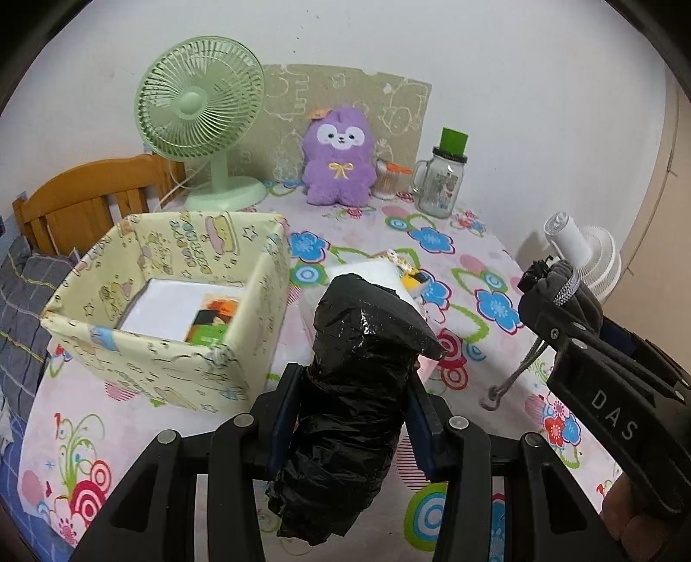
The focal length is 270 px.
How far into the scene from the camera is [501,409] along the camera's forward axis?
0.20 metres

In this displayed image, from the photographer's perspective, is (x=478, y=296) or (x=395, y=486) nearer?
(x=395, y=486)

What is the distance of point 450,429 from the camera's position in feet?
0.23

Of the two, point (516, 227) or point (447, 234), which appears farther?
point (516, 227)

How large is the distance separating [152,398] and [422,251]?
375 mm

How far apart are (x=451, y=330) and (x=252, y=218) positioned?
0.732ft

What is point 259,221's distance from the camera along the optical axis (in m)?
0.21

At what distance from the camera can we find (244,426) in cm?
7.0

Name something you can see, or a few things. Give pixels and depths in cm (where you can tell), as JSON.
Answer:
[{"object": "floral desk", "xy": [359, 225], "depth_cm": 40.7}, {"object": "purple plush", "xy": [338, 158], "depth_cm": 40.9}, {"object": "glass jar", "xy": [442, 183]}, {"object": "green desk fan", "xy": [200, 113], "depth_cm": 24.8}]

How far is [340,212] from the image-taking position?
0.44 metres

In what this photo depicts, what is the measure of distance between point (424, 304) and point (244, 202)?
34.2 centimetres

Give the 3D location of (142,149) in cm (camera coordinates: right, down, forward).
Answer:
(-48.0, -35.3, 40.8)

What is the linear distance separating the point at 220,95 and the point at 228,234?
224 millimetres

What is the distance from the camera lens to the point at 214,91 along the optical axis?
0.774ft

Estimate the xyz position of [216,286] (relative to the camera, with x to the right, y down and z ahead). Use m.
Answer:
(-0.135, -0.014, 0.251)

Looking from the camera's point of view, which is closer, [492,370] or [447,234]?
[492,370]

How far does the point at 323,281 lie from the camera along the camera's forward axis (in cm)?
29.8

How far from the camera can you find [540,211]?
54.5cm
